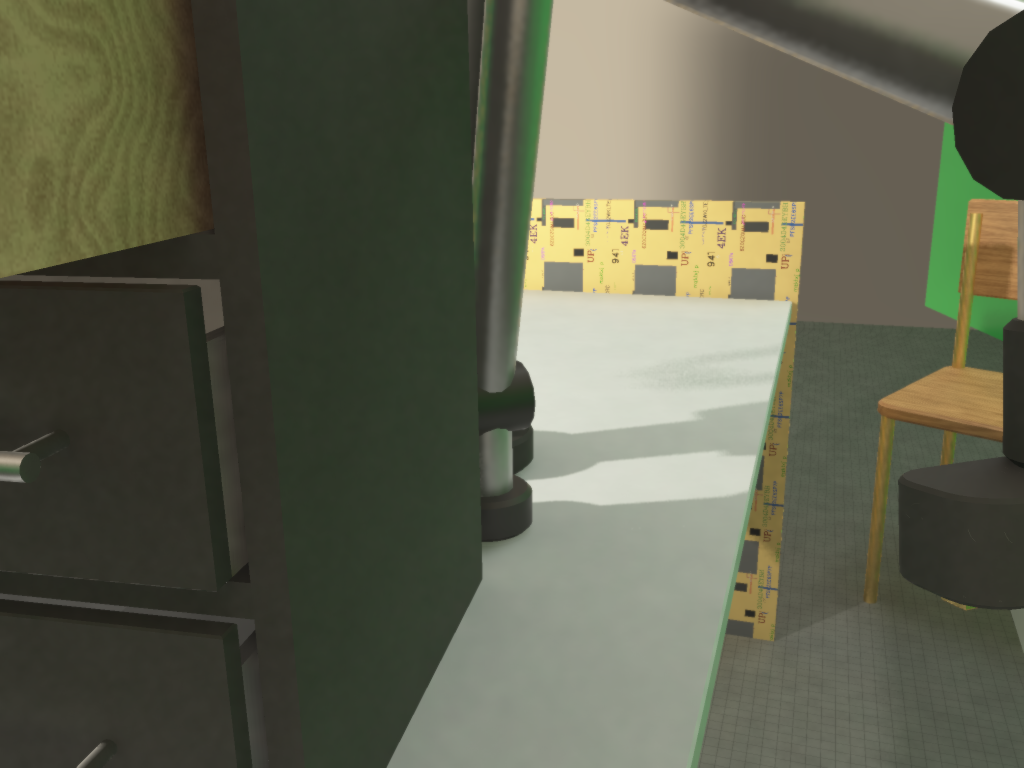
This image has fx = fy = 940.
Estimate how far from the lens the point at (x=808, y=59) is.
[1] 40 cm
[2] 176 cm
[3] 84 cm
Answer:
[1]
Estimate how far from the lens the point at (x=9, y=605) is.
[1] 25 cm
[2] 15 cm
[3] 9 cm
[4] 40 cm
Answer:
[4]
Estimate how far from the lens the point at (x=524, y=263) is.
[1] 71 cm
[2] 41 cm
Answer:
[1]
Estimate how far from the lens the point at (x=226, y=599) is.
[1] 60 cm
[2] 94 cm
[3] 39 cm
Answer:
[3]
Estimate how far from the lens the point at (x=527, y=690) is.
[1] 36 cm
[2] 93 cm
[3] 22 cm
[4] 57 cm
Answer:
[4]
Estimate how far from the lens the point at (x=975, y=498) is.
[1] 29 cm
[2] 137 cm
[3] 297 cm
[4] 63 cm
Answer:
[1]
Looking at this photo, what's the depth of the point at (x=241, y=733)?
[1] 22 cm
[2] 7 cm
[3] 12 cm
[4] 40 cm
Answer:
[4]
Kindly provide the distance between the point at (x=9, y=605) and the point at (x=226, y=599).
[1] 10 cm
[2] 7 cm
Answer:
[1]
